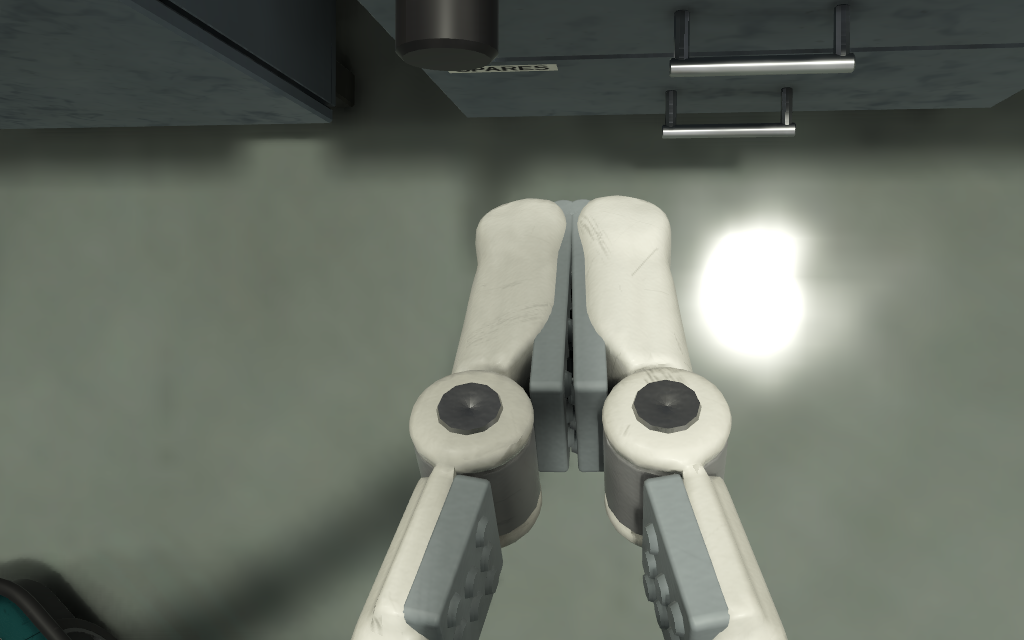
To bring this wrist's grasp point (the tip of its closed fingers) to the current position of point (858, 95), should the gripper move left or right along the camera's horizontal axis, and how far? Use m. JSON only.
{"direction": "right", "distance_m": 0.305}

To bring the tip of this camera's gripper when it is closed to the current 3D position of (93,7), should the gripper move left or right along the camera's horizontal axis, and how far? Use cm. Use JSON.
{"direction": "left", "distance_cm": 28.0}

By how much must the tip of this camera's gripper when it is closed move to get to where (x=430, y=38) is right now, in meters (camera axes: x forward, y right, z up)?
(0.069, -0.024, 0.054)

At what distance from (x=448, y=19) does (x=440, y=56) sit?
1.0 centimetres

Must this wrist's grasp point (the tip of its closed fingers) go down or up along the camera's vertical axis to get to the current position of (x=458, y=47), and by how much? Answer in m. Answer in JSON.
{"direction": "up", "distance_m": 0.052}

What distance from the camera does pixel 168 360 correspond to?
1136 millimetres

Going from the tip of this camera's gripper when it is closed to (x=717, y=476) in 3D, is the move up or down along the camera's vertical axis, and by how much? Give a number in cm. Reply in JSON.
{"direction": "down", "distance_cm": 1.9}

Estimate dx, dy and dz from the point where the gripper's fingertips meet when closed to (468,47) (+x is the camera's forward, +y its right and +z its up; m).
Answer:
(0.071, -0.017, 0.053)

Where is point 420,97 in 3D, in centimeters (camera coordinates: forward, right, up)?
(108.7, -10.7, 25.9)

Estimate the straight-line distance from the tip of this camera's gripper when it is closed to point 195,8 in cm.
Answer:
65.3

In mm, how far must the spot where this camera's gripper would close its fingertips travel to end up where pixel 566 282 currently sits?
10

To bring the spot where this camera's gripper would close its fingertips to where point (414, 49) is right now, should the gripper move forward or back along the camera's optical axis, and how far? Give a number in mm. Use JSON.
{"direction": "forward", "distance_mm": 72}

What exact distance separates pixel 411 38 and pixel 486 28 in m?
0.02

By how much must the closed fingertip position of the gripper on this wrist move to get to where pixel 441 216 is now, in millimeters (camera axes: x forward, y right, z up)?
(966, -90, 117)

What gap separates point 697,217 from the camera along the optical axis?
104.6cm

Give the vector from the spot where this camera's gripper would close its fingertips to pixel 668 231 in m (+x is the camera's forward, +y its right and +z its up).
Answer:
(-0.003, 0.012, 0.008)

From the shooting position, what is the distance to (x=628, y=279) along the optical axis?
0.356ft

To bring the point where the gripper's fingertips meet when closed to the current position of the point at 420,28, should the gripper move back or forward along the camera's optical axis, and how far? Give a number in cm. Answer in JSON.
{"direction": "forward", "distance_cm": 7.0}

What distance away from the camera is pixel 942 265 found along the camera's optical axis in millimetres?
1011
